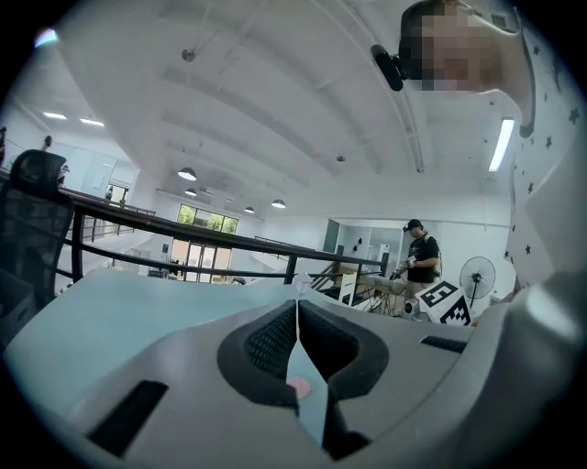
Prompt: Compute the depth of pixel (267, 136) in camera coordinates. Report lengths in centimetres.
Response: The camera is 332.0 centimetres from pixel (267, 136).

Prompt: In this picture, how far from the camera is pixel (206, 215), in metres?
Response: 6.004 metres, roughly.

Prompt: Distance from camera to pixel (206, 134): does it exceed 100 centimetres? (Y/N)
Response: Y

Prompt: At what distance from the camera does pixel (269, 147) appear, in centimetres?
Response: 383.5 centimetres, roughly.

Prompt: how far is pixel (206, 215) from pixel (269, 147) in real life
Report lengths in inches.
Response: Roughly 174.8 inches.

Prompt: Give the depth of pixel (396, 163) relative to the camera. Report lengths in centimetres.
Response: 298.2 centimetres or so.

